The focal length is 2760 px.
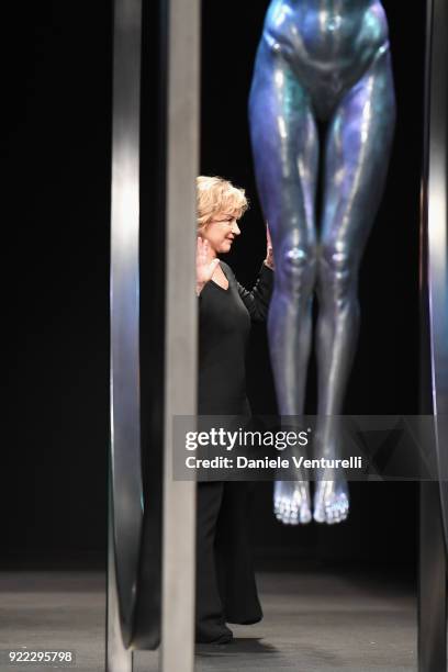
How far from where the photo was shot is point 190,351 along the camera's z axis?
4.44 m

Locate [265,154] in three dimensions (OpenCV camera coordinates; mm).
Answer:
(78, -344, 5227)

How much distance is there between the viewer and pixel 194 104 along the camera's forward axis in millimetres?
4441

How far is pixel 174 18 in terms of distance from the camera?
4480 millimetres

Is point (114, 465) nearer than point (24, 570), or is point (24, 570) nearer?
point (114, 465)

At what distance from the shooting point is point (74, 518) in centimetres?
1235

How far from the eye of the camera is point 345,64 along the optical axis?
5227mm

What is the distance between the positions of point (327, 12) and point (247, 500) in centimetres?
241

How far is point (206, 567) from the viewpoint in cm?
704

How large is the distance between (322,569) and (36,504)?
4.71 ft

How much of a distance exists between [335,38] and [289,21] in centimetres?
10

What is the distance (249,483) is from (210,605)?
0.40m

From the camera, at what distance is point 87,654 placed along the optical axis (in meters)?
6.88

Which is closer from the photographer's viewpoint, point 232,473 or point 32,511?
point 232,473

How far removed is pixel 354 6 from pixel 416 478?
924mm

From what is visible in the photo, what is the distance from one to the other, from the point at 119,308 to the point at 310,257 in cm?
69

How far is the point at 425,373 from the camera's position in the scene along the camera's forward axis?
5.49m

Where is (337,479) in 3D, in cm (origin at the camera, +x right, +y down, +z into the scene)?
(21, 27, 520)

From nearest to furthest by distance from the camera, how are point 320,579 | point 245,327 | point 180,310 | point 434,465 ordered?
point 180,310 → point 434,465 → point 245,327 → point 320,579

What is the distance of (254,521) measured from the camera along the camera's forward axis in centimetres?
1256

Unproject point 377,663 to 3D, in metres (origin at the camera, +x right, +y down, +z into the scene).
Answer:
(0.37, 0.80, 6.71)

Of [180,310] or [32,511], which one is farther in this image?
[32,511]

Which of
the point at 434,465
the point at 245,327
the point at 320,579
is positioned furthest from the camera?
the point at 320,579
